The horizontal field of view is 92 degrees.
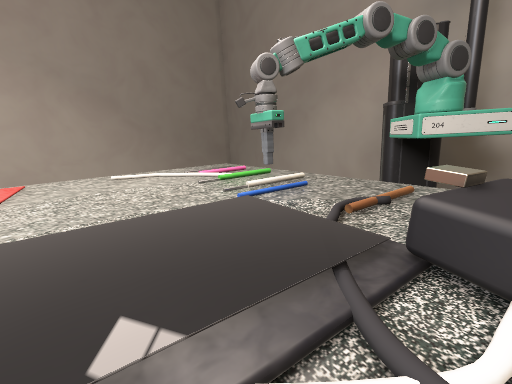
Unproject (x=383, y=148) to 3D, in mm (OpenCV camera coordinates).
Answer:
(592, -202, 1153)

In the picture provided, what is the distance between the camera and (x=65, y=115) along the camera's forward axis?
7.503ft

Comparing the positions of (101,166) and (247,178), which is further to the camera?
(101,166)

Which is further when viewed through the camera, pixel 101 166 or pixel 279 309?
pixel 101 166

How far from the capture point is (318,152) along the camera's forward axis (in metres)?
2.029

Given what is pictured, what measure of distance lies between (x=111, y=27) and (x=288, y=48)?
254.1cm

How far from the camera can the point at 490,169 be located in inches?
46.13

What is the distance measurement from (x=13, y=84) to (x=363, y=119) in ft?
9.195

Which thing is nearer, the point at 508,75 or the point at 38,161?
the point at 508,75

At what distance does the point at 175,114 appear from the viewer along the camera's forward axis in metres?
2.827

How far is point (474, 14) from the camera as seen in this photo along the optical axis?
897 millimetres

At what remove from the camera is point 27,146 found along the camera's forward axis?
2.174 m

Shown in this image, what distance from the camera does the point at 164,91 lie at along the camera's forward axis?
272.6 centimetres

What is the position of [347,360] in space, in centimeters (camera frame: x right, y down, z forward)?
(6.8, 12.5, 18.4)

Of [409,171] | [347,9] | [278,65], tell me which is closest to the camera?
[278,65]

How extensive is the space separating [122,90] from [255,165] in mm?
1560

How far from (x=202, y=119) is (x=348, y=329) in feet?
10.033

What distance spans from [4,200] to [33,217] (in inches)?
14.20

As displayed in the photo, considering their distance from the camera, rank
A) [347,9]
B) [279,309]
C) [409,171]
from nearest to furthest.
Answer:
[279,309], [409,171], [347,9]

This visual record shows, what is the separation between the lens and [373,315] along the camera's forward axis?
0.200 meters

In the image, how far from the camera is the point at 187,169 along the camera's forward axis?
4.924ft

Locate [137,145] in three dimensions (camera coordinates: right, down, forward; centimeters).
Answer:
(-126.9, -49.8, 265.7)

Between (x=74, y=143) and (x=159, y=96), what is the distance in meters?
0.954
